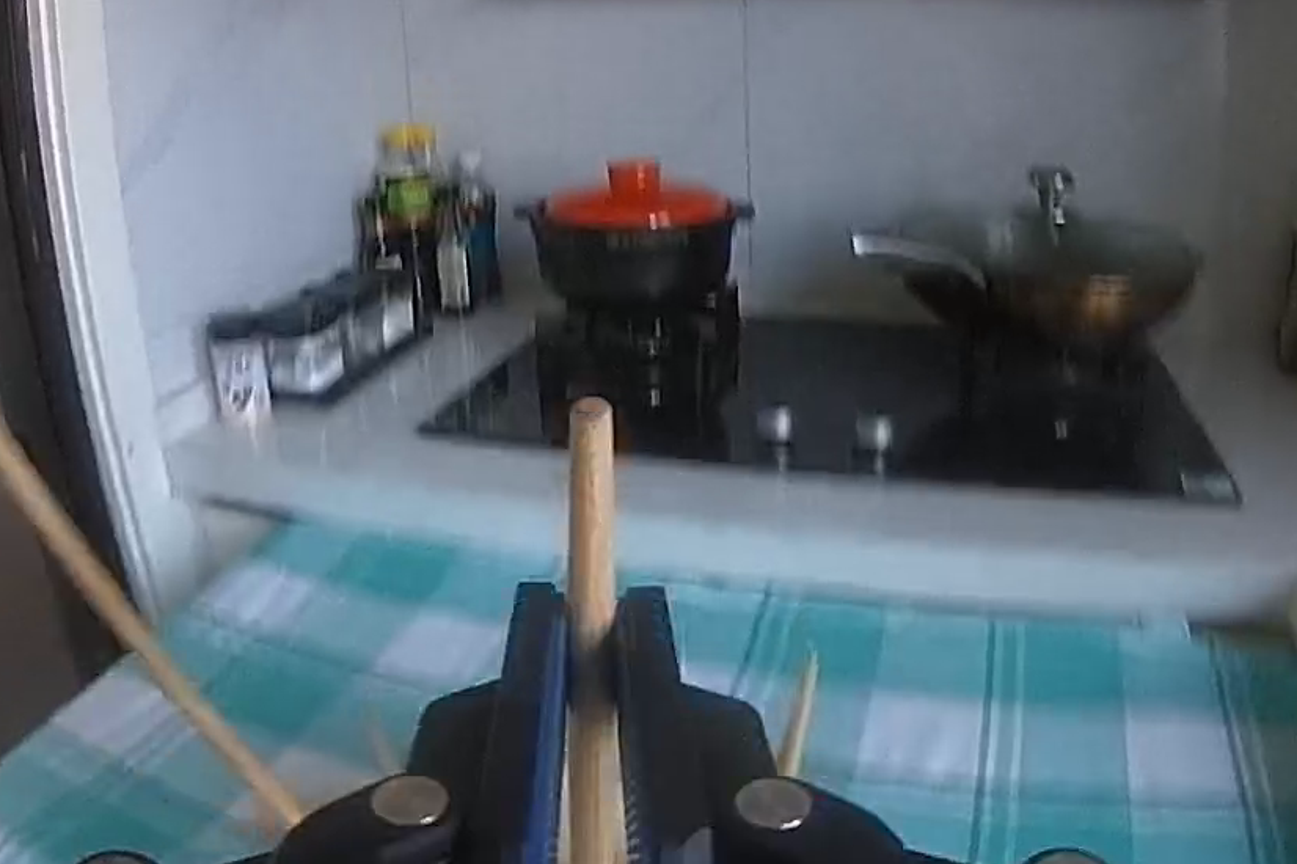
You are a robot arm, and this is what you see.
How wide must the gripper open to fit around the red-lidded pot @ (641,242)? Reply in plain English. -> The physical width of the red-lidded pot @ (641,242) comes out to 8.0 inches.
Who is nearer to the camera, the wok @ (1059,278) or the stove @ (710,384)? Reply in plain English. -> Of the two, the wok @ (1059,278) and the stove @ (710,384), the one nearest the camera is the wok.
